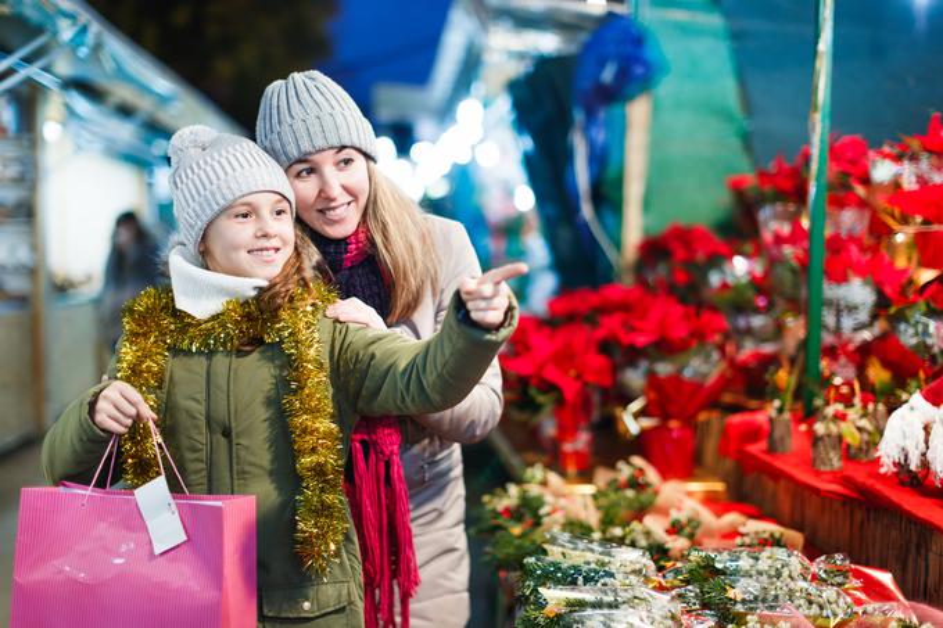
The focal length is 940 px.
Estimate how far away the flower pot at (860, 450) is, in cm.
254.1
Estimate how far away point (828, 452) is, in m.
2.514
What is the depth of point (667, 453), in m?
3.574
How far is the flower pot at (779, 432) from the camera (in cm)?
276.0
